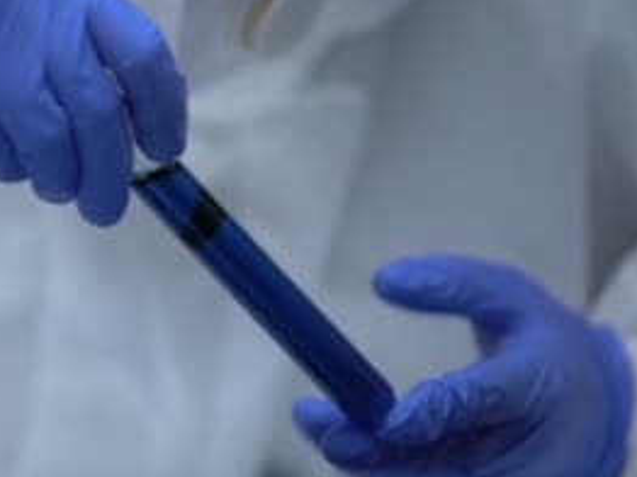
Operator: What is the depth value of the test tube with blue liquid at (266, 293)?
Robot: About 108.2 centimeters.
